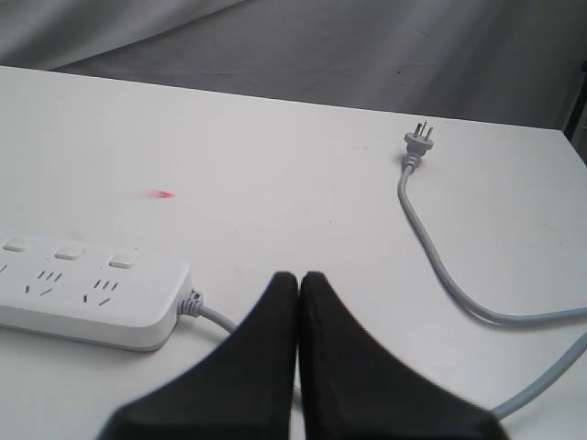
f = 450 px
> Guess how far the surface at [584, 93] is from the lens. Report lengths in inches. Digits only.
43.2
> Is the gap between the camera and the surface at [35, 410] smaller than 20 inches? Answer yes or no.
yes
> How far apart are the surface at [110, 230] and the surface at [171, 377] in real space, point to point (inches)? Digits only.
6.6
